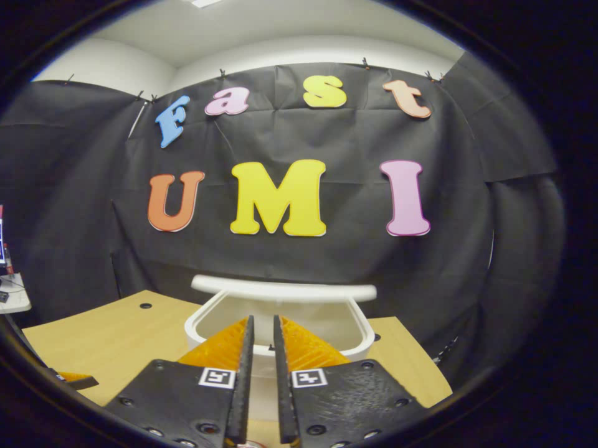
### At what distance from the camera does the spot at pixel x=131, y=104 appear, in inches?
27.4 in

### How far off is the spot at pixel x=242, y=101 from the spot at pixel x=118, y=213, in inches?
36.0 in

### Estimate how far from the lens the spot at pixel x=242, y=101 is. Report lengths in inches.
29.4 in

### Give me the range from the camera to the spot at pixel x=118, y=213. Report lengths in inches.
28.6 in

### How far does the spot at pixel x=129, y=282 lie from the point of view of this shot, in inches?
28.8 in

